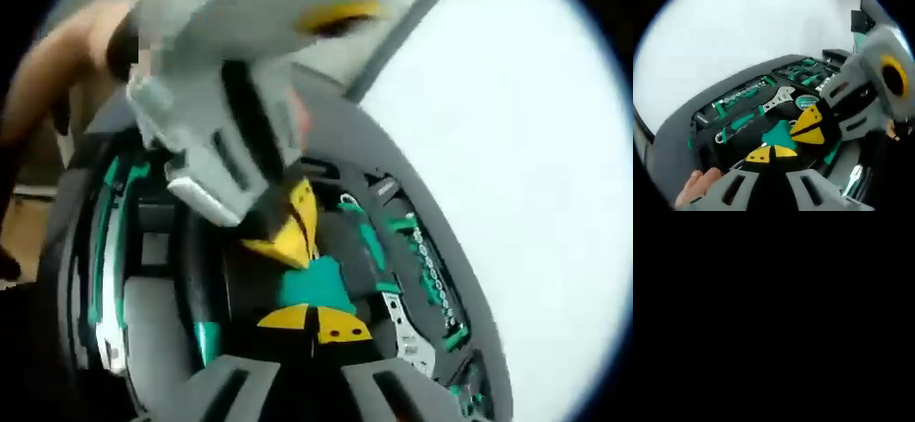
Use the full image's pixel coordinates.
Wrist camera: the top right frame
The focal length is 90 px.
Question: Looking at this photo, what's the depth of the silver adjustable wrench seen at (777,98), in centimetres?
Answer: Around 20.9 centimetres

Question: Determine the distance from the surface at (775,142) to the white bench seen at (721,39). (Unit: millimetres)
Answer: Around 498 millimetres

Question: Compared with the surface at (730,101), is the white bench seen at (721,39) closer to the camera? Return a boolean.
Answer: False

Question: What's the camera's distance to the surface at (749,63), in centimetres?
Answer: Around 50.3 centimetres

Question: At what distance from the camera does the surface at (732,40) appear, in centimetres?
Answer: Around 35.8 centimetres

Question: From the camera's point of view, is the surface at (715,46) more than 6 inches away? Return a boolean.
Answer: True

